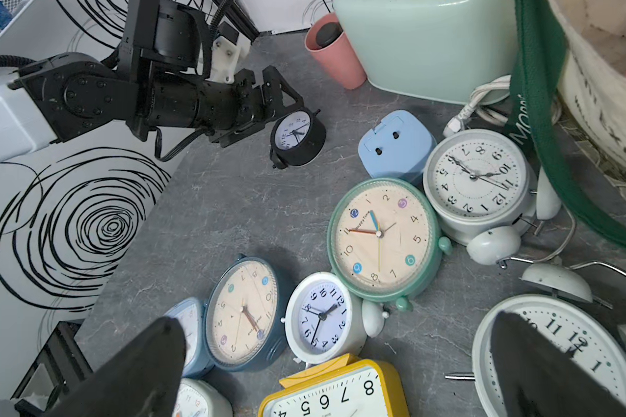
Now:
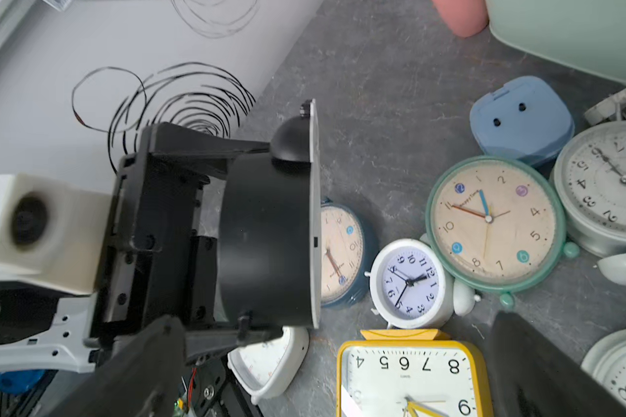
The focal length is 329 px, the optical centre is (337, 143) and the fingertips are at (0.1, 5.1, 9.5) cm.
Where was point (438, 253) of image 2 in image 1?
[342, 278]
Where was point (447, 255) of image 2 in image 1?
[350, 277]
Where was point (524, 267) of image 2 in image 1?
[411, 269]
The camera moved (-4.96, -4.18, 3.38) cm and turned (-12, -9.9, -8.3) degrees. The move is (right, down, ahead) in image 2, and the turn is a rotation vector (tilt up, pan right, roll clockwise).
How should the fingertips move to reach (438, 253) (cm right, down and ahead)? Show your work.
In image 1: (342, 278)
Lens distortion: small
Corrected for the turn = (342, 278) rotated by (12, 9.9, 8.3) degrees = (384, 207)
Shift in x = 384 - 438 = -54 px
Pixels from centre = 384 - 337 = 47 px
Depth = (focal length * move right - pixels from centre * move ahead) / shift = (329 * (-4.96) - 47 * 3.38) / (-54) = (-1631.84 - 158.86) / (-54) = -1790.7 / (-54) = 33.2 cm
Right of the camera ~ 10.3 cm
Down from the camera ~ 10.4 cm
Offset = (right, down, depth) - fingertips = (10.3, 10.4, 33.2) - (0.1, 5.1, 9.5) = (10.2, 5.3, 23.7) cm
Would the fingertips close on that exact spot? no
